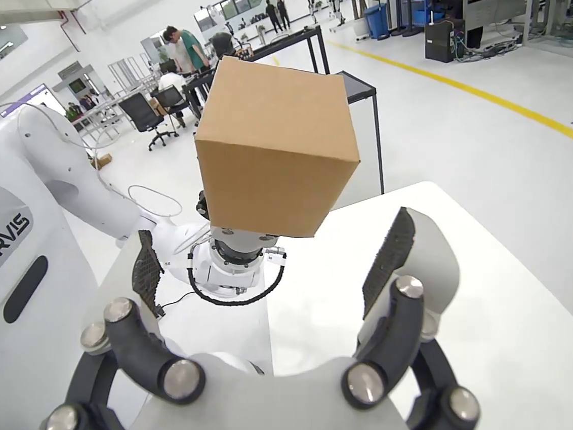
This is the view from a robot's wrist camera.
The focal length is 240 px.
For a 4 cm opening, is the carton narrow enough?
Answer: no
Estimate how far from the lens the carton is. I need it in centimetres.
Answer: 12.0 cm
